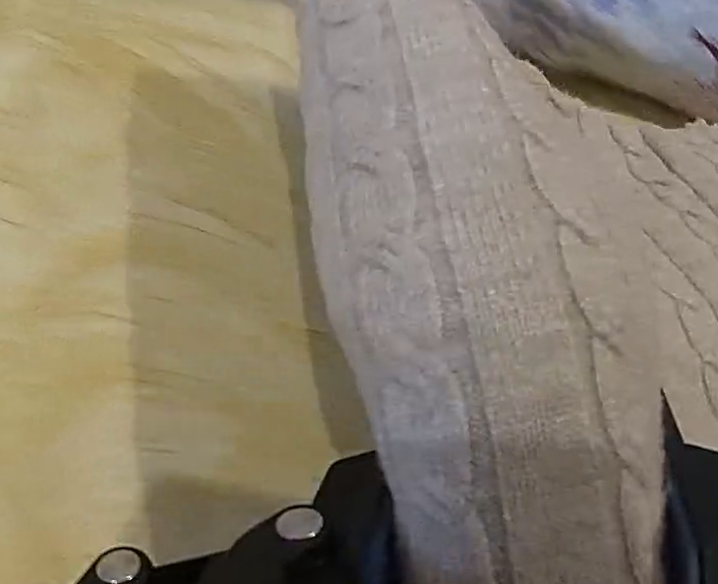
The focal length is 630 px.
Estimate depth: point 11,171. About 0.154 meters.
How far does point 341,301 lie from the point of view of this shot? About 0.097 meters.
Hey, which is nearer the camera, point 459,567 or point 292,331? Point 459,567.
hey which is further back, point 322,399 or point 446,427 Point 322,399.
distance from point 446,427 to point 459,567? About 0.020 meters.
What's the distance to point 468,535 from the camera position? About 0.080 meters.
